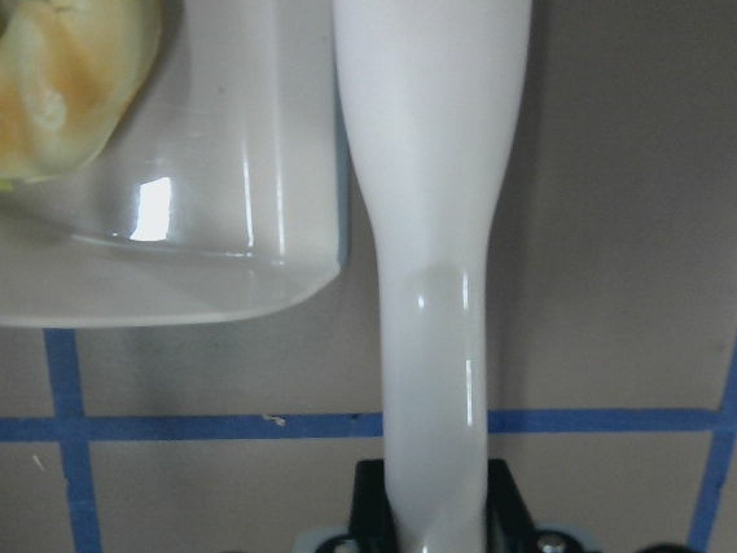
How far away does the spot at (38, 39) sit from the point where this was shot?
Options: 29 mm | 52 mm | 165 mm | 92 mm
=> 165 mm
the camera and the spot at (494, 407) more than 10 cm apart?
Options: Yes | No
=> Yes
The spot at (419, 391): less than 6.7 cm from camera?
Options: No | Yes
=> No
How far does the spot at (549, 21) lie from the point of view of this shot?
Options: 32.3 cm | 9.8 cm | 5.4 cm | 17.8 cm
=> 17.8 cm
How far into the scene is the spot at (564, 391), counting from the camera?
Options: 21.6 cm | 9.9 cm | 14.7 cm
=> 21.6 cm
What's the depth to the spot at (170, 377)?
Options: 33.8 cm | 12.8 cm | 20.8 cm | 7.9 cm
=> 20.8 cm
